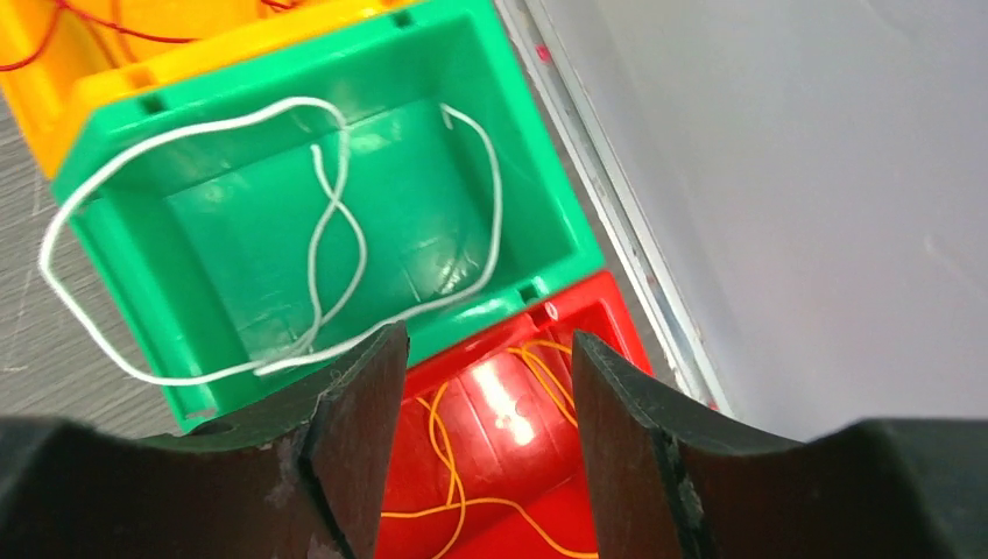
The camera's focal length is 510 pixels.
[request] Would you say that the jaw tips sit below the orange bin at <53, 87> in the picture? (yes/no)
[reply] Yes
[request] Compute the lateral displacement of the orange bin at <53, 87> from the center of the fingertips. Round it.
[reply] 6 inches left
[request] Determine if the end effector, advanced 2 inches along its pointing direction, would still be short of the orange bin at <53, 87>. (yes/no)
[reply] Yes
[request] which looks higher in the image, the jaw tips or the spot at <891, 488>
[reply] The jaw tips
